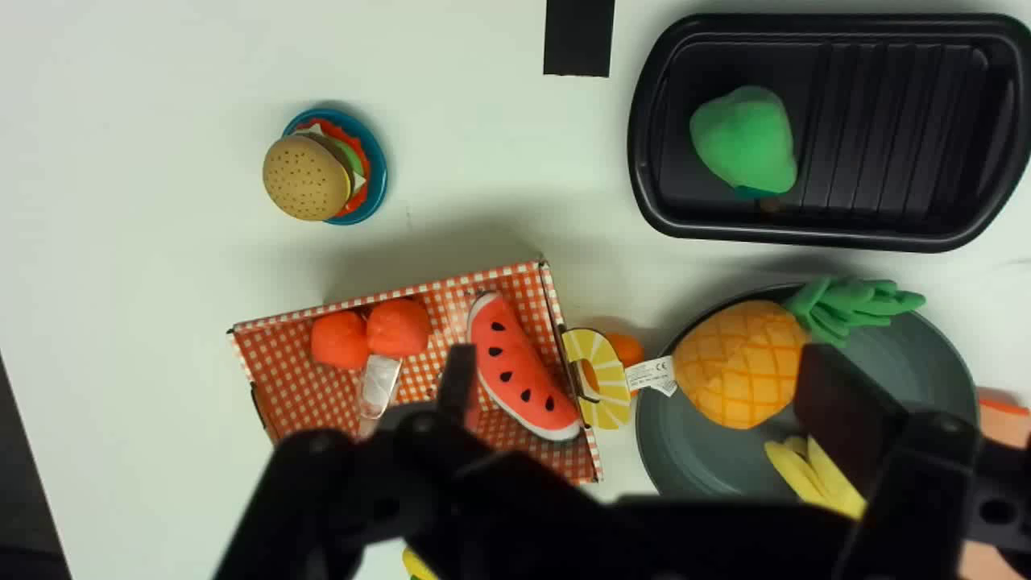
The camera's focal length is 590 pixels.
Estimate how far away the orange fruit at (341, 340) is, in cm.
51.5
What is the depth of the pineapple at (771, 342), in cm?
39.6
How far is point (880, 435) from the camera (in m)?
0.123
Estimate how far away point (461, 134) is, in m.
0.478
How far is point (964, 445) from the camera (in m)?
0.108
